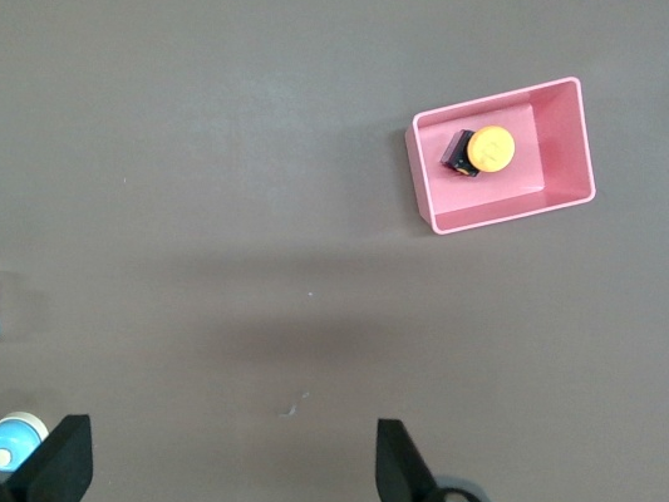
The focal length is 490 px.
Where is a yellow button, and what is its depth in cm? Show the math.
Position in the image: (491, 146)
Opposite edges: (467, 148), (513, 148)
Apparent size = 513 - 467 = 46 px
Real size: about 3.9 cm
Depth = focal length * real size / apparent size = 490 * 3.9 / 46 = 41.5 cm
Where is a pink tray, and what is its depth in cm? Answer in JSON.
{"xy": [547, 176], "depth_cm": 48.3}
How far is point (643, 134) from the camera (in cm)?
48.2
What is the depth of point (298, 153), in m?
0.498
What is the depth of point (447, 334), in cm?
52.0
